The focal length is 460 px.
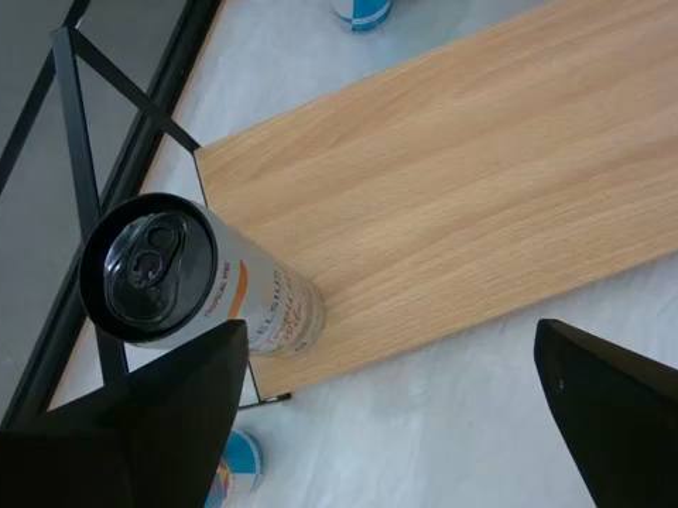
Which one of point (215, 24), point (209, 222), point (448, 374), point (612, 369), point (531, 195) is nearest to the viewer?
point (612, 369)

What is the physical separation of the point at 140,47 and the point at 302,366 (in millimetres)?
1568

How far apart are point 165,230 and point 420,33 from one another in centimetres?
32.0

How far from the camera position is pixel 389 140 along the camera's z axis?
325mm

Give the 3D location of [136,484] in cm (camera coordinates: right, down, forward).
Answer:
(-2.8, 3.2, 6.3)

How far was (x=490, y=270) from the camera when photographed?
29.0cm

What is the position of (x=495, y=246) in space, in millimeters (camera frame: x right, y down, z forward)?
(101, -5, 293)

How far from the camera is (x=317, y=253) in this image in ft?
1.039

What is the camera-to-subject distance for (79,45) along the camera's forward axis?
0.782 feet

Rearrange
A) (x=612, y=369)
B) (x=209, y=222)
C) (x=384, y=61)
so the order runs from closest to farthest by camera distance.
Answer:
(x=612, y=369) < (x=209, y=222) < (x=384, y=61)

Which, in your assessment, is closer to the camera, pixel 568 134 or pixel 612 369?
pixel 612 369

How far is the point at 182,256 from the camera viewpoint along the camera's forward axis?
0.532 ft

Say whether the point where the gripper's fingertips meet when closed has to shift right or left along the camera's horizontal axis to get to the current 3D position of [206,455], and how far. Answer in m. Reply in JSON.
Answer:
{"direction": "left", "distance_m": 0.036}

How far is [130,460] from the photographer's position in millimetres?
61

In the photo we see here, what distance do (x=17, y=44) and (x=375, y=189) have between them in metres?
1.954

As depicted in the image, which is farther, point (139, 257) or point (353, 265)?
point (353, 265)

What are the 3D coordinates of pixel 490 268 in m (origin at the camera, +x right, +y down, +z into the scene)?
(0.097, 0.010, 0.290)

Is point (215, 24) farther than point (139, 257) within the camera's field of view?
Yes

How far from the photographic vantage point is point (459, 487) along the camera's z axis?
0.306 meters

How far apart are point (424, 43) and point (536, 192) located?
178mm

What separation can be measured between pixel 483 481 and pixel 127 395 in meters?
0.299

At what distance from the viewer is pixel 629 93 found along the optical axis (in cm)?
29.9

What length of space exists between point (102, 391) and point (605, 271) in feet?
0.941

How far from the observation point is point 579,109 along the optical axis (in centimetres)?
30.3

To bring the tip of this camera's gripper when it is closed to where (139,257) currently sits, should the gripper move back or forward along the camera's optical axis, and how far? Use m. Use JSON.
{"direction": "forward", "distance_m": 0.056}

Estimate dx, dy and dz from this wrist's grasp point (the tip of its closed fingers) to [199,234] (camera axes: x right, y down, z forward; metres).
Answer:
(-0.061, -0.027, 0.055)

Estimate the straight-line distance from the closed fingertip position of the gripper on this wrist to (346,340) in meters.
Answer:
0.193
